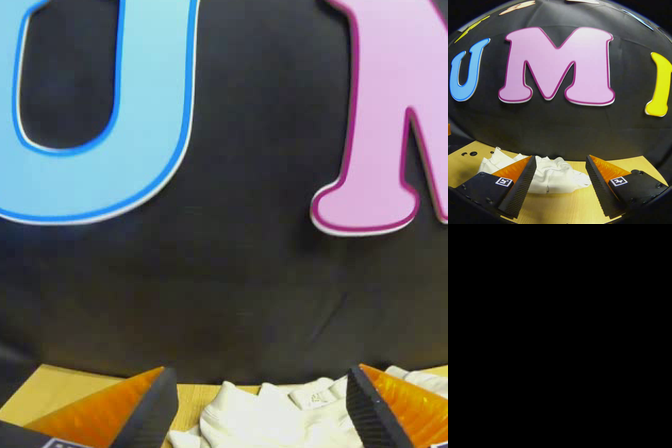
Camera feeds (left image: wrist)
The surface at <380, 252> is how far from the camera?
(A) 33cm
(B) 58cm
=> (A)
Would you say the surface at <305, 389> is behind the surface at <387, 45>, depth-wise, from the camera's view?
(A) No
(B) Yes
=> (B)
How far back from the lens is the surface at <58, 141>?
(A) 15cm
(B) 29cm
(C) 55cm
=> (B)
Need to know the nearer one: the surface at <113, 265> or the surface at <381, 101>.
(A) the surface at <113, 265>
(B) the surface at <381, 101>
=> (B)
How far off is the surface at <126, 209> from whoever took this picture?
(A) 31cm
(B) 62cm
=> (A)
